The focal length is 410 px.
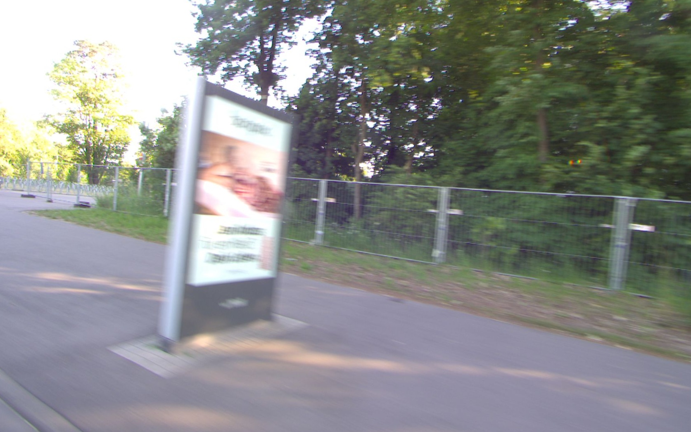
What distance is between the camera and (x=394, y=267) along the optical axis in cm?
944

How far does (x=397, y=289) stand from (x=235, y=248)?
150 inches

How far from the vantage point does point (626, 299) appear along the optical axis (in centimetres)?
781

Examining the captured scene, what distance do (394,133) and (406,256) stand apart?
21.4ft

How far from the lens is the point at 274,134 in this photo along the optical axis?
4486 millimetres

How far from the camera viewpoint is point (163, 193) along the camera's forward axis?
16462 millimetres

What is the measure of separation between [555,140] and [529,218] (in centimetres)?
215

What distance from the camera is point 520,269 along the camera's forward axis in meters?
9.83

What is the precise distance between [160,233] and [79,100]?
5521 cm

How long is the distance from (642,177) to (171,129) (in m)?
16.6

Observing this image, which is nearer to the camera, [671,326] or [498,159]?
[671,326]

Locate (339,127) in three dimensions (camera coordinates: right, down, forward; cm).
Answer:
(-29, -387, 1861)

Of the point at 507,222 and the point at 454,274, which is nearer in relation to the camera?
the point at 454,274

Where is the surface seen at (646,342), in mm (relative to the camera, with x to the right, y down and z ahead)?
(3896, 1576, 5419)

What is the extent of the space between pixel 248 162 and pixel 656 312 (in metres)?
6.80

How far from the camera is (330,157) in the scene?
57.2ft

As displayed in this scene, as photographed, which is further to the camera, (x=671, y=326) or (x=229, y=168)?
(x=671, y=326)

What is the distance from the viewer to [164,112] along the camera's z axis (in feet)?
57.0

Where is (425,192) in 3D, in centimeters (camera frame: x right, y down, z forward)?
(225, -63, 1165)

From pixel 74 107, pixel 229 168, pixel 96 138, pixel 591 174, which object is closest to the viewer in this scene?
pixel 229 168

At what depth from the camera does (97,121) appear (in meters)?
54.5

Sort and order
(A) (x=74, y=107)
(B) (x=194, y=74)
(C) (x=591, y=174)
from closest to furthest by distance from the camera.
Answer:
(B) (x=194, y=74) < (C) (x=591, y=174) < (A) (x=74, y=107)

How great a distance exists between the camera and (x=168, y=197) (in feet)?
49.4
